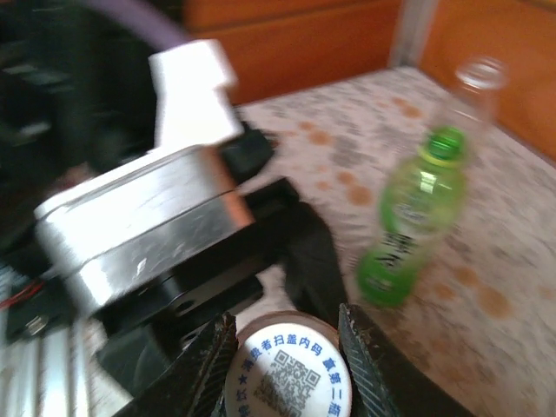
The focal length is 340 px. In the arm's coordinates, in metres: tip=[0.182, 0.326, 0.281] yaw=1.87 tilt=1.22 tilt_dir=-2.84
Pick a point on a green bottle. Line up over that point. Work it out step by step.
Green bottle: pixel (413, 226)
Where the gripper would land: (286, 324)
Gap right in the picture ≈ 0.105 m
Gap up in the picture ≈ 0.135 m
Picture right, in the arm's axes = (cos(yaw), sin(yaw)) = (cos(1.87), sin(1.87)) = (-0.295, 0.956)
Picture up, in the arm's axes = (-sin(yaw), cos(yaw)) = (-0.956, -0.295)
Move = gap right × picture right + gap up × picture up = 0.105 × (-0.295, 0.956) + 0.135 × (-0.956, -0.295) = (-0.160, 0.061) m
Goal = tip + move = (0.182, 0.326) + (-0.160, 0.061) = (0.022, 0.387) m
Length of the move = √((-0.160)² + 0.061²) = 0.171 m
Lined up before moving (within 0.02 m)? 0.171 ≥ 0.02, so no
